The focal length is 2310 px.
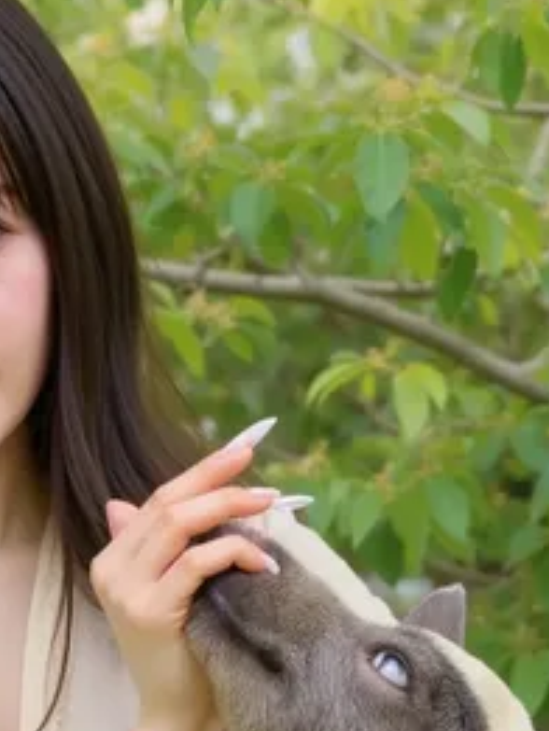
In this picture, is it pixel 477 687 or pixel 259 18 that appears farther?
pixel 259 18

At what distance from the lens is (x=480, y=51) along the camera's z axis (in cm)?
401

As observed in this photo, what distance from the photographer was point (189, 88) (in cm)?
531

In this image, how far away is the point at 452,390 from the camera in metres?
4.56

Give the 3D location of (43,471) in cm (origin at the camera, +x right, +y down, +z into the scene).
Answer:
(-26, 12, 260)

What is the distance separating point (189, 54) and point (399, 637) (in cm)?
314

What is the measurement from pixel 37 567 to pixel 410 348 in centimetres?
264

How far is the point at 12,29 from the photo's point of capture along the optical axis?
8.03ft

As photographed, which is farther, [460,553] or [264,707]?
[460,553]

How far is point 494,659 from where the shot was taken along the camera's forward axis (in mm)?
4285

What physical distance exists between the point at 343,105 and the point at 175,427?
193 centimetres

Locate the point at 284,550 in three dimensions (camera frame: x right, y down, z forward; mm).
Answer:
(9, 174, 2183)

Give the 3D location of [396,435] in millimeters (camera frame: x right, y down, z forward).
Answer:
(270, 156, 5179)

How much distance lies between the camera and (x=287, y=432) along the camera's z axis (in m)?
6.19

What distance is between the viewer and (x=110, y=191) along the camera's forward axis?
2.49m

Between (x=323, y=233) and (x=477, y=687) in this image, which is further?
(x=323, y=233)

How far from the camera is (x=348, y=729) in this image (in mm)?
2099

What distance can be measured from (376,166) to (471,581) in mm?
1757

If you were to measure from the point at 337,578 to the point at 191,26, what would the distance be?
2.88ft

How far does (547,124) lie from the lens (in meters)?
5.58

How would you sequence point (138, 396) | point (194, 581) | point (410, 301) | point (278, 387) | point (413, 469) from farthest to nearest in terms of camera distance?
1. point (278, 387)
2. point (410, 301)
3. point (413, 469)
4. point (138, 396)
5. point (194, 581)

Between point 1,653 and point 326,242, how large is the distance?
2.07 meters

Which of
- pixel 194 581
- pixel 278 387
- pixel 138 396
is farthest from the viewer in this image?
pixel 278 387
